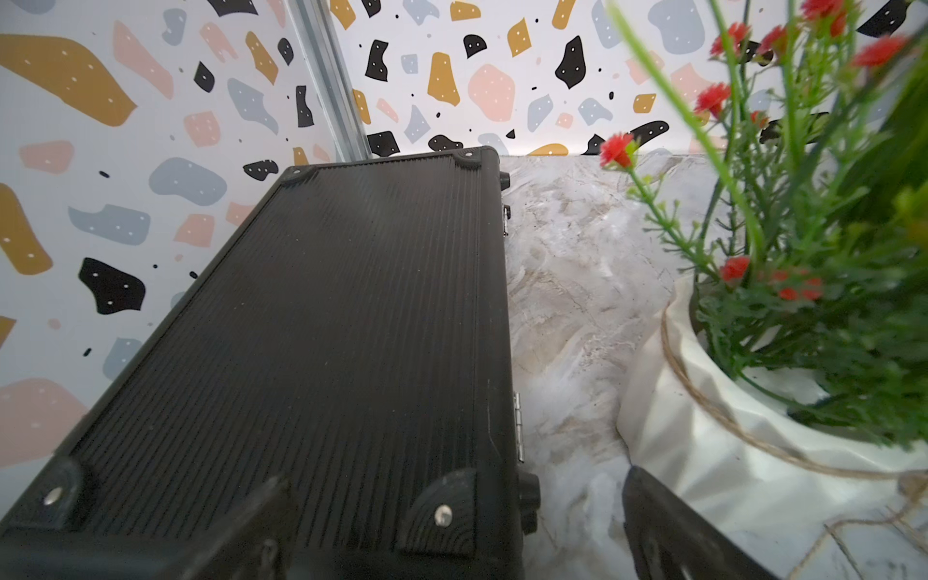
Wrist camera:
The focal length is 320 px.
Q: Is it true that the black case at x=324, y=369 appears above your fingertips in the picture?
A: Yep
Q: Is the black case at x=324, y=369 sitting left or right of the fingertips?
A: Left
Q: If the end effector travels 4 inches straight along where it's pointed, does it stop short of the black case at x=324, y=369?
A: Nope
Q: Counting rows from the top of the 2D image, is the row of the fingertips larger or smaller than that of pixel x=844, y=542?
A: Smaller
